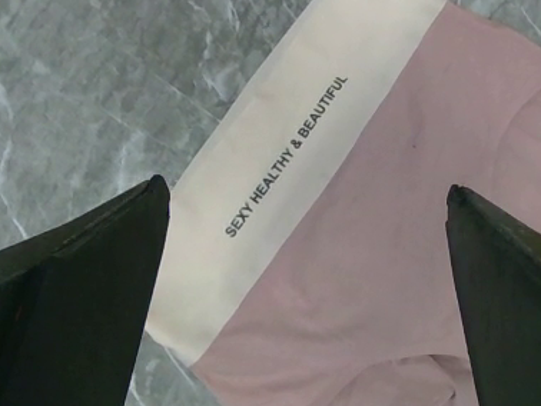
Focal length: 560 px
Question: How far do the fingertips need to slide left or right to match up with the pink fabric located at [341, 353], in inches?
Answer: right 0.5 in

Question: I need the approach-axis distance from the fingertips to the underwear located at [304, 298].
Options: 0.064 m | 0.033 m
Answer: 0.064 m

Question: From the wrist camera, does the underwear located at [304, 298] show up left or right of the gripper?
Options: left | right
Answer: left

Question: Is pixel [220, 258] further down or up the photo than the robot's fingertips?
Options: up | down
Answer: down

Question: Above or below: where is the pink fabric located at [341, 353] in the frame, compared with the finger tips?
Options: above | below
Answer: below

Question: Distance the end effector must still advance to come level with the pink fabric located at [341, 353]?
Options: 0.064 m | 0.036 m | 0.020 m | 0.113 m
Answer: 0.036 m

